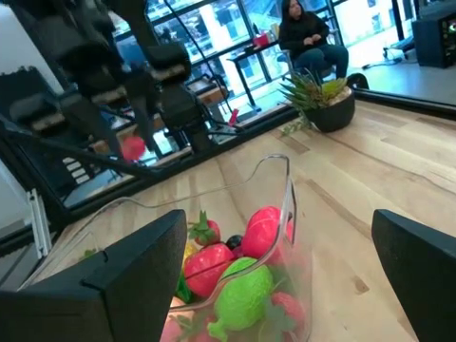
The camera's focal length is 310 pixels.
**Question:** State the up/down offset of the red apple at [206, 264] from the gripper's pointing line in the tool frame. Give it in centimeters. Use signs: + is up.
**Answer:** -13.5

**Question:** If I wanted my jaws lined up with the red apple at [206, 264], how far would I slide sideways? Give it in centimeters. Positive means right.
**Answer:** -6.1

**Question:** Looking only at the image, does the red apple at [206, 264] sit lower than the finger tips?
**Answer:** yes

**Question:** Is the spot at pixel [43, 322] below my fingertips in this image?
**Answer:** yes

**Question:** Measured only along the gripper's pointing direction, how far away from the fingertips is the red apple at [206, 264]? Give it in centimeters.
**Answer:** 15.3

